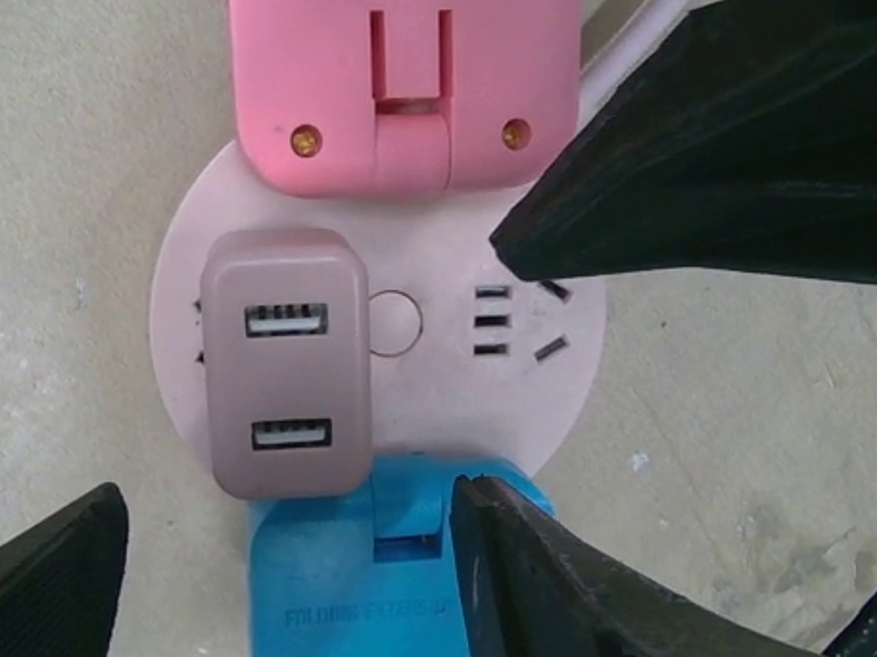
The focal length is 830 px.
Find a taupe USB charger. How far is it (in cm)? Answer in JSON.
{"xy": [286, 364], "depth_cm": 12.5}
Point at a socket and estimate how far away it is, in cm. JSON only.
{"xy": [421, 317], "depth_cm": 17.6}
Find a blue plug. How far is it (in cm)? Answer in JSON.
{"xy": [367, 625], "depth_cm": 17.0}
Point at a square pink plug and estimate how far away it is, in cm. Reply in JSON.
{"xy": [403, 41], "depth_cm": 14.7}
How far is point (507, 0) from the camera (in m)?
0.15
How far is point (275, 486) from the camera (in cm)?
13.0
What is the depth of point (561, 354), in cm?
18.3
